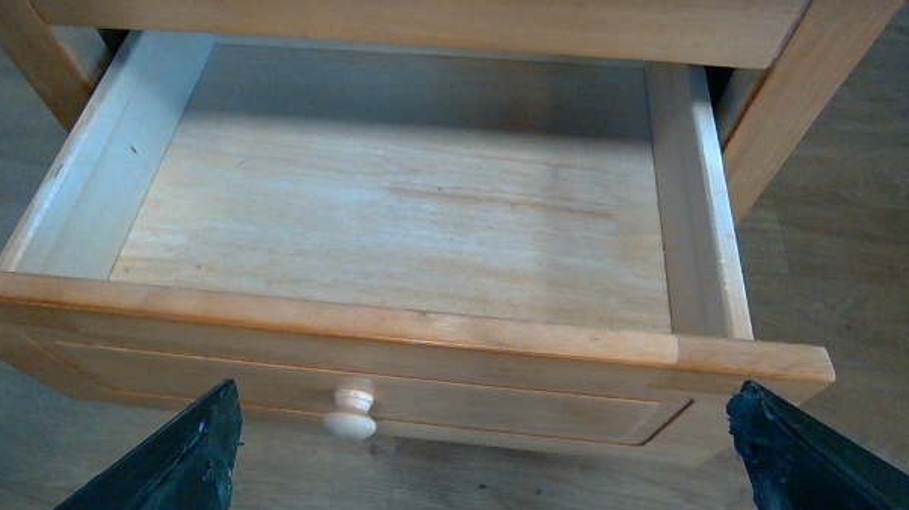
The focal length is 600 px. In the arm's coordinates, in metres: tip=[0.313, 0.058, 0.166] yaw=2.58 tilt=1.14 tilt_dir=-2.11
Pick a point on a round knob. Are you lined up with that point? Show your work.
Round knob: pixel (352, 412)
Where the gripper would land if lowered vertically: below the image
Gap right in the image ~ -0.047 m
Gap up in the image ~ 0.058 m
Image right, in the arm's axes = (cos(yaw), sin(yaw)) = (cos(2.58), sin(2.58)) = (-0.846, 0.533)
Image up, in the arm's axes = (-sin(yaw), cos(yaw)) = (-0.533, -0.846)
Move = gap right * image right + gap up * image up = -0.047 * (-0.846, 0.533) + 0.058 * (-0.533, -0.846) = (0.009, -0.074) m
Goal = tip + move = (0.313, 0.058) + (0.009, -0.074) = (0.322, -0.016) m
Distance to move = sqrt(0.009**2 + (-0.074)**2) = 0.075 m
Lined up (within 0.02 m)? 0.075 >= 0.02, so no
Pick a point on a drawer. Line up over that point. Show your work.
Drawer: pixel (397, 329)
Where the gripper would land if lowered vertically: below the image
Gap right in the image ~ -0.023 m
Gap up in the image ~ 0.065 m
Image right, in the arm's axes = (cos(yaw), sin(yaw)) = (cos(2.58), sin(2.58)) = (-0.846, 0.533)
Image up, in the arm's axes = (-sin(yaw), cos(yaw)) = (-0.533, -0.846)
Move = gap right * image right + gap up * image up = -0.023 * (-0.846, 0.533) + 0.065 * (-0.533, -0.846) = (-0.015, -0.067) m
Goal = tip + move = (0.313, 0.058) + (-0.015, -0.067) = (0.298, -0.009) m
Distance to move = sqrt((-0.015)**2 + (-0.067)**2) = 0.069 m
Already lined up (within 0.02 m)? 0.069 >= 0.02, so no
